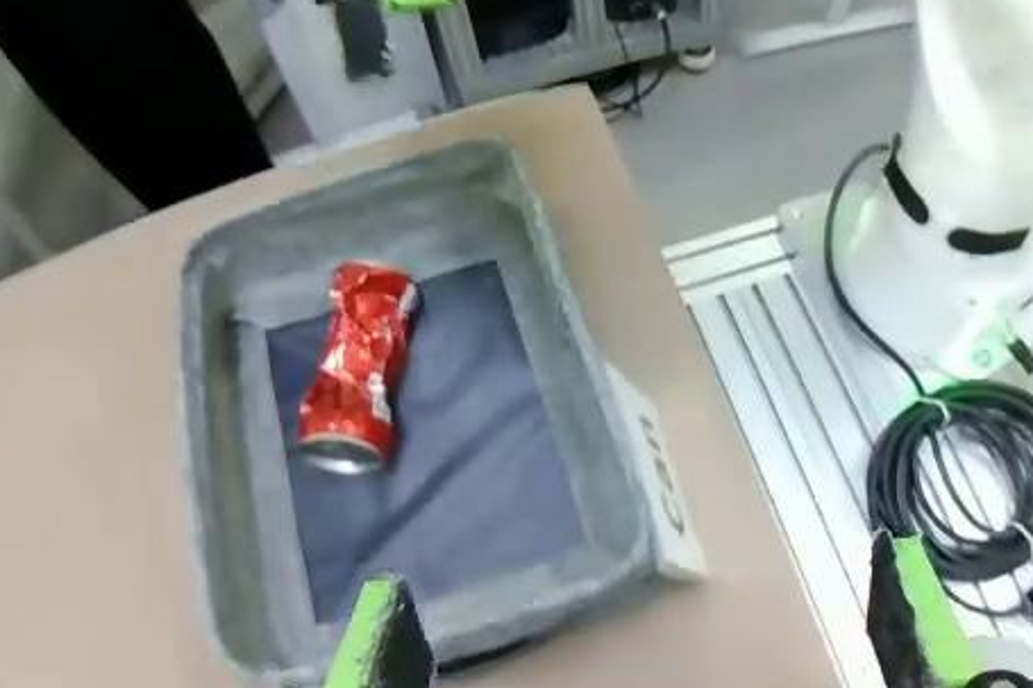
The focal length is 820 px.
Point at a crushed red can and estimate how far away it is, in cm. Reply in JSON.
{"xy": [346, 418], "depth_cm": 43.4}
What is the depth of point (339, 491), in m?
0.46
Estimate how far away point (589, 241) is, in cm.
54.4
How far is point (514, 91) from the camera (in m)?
1.69
